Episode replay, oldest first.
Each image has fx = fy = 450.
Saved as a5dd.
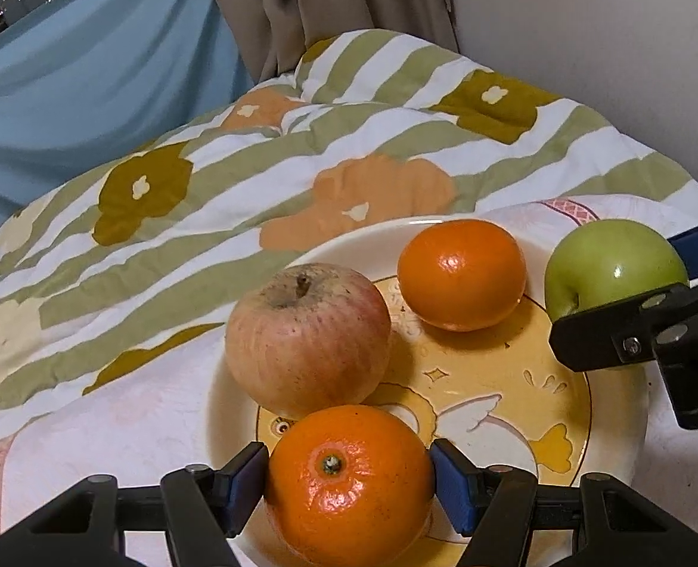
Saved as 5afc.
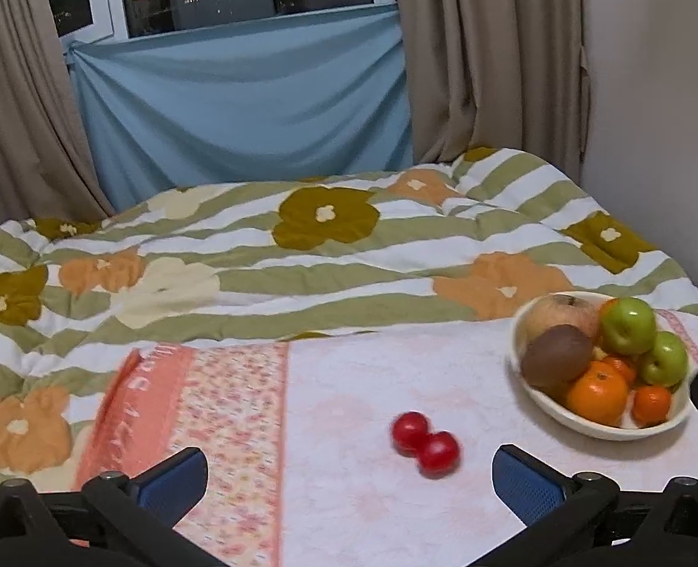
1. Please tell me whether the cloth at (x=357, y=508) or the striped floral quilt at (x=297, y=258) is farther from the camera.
The striped floral quilt
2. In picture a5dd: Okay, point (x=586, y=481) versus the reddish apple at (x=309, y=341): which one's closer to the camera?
Point (x=586, y=481)
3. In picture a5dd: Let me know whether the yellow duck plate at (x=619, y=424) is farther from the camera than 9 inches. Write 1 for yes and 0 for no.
0
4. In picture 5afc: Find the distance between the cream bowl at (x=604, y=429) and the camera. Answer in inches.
11.2 inches
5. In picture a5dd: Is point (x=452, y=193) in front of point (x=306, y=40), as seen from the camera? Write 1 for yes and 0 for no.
1
